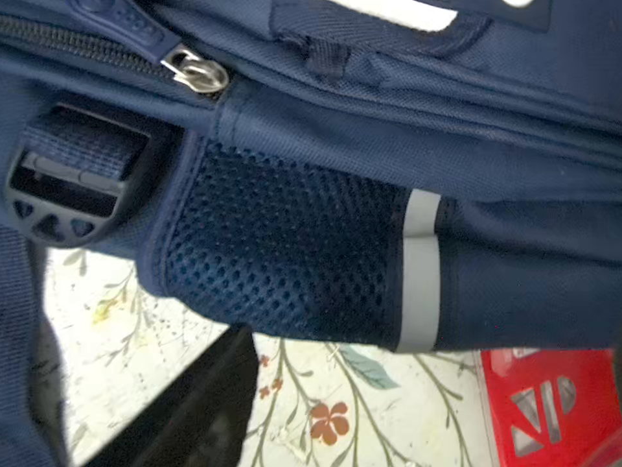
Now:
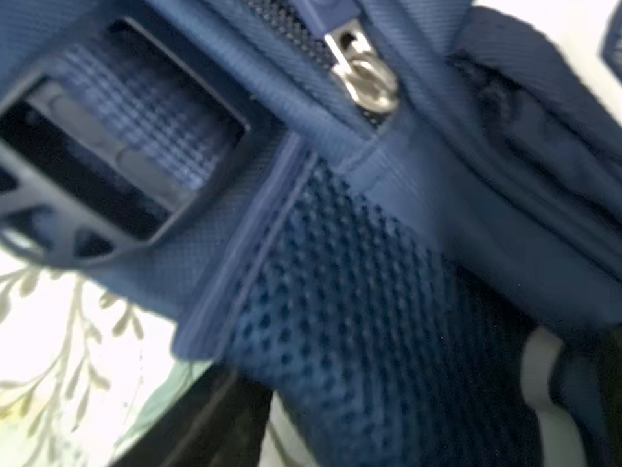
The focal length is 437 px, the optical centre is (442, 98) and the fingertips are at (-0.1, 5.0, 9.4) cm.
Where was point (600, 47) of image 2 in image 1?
out of view
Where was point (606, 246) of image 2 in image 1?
[431, 114]
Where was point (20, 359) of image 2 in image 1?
[113, 270]
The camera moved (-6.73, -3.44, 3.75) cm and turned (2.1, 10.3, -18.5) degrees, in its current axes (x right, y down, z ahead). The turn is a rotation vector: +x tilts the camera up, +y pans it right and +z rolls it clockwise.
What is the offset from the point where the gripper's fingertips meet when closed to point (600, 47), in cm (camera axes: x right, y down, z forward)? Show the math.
Match in image 1: out of view, so can't triangulate
Depth ≈ 10.5 cm
Right of the camera = (x - centre x) * depth / focal length = (600 - 442) * 10.5 / 437 = 3.8 cm
Down from the camera = (y - centre y) * depth / focal length = (47 - 98) * 10.5 / 437 = -1.2 cm
Offset = (right, down, depth) - fingertips = (3.8, -1.2, 10.5) - (-0.1, 5.0, 9.4) = (3.9, -6.2, 1.1) cm
Between the fingers? no
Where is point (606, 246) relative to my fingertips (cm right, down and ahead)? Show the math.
Match in image 1: (431, 114)
Lens distortion: small
Without the rotation = (431, 114) rotated by (-2.1, -10.3, 18.5) degrees = (345, 113)
Disparity in x = 345 - 606 = -261 px
Pixels from centre = 345 - 442 = -97 px
Depth = (focal length * move right - pixels from centre * move ahead) / disparity = (437 * (-6.73) - (-97) * 3.75) / (-261) = (-2941.01 - (-363.75)) / (-261) = -2577.26 / (-261) = 9.9 cm
Right of the camera ≈ 3.7 cm
Down from the camera ≈ 3.1 cm
Offset = (right, down, depth) - fingertips = (3.7, 3.1, 9.9) - (-0.1, 5.0, 9.4) = (3.8, -1.9, 0.5) cm
Between the fingers? maybe
